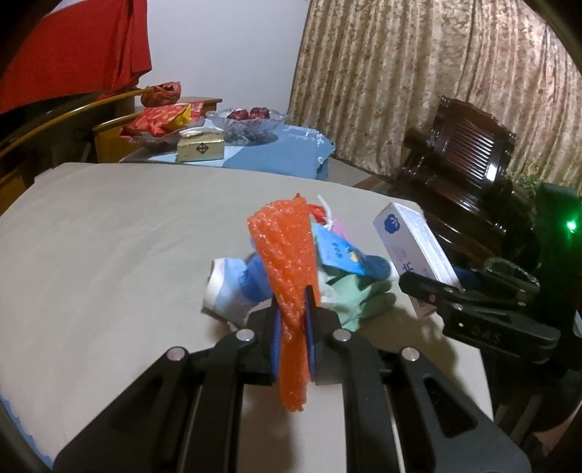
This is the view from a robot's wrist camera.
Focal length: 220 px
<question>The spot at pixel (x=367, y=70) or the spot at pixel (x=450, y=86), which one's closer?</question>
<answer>The spot at pixel (x=450, y=86).</answer>
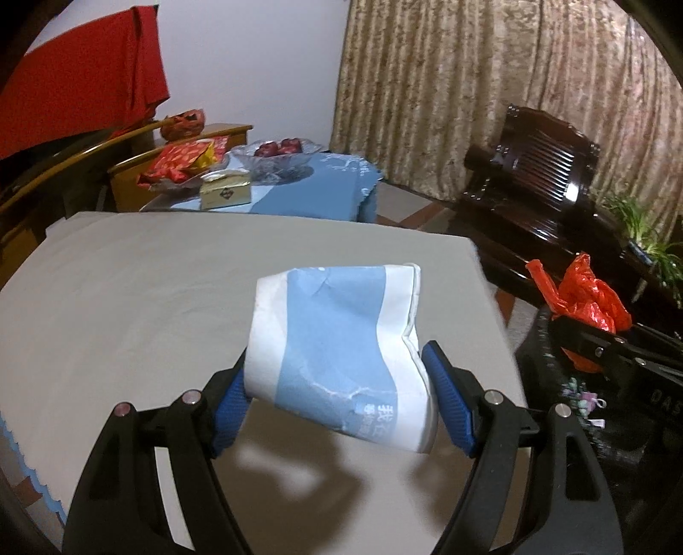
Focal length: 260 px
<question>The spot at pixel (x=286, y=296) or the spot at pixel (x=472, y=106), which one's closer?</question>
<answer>The spot at pixel (x=286, y=296).</answer>
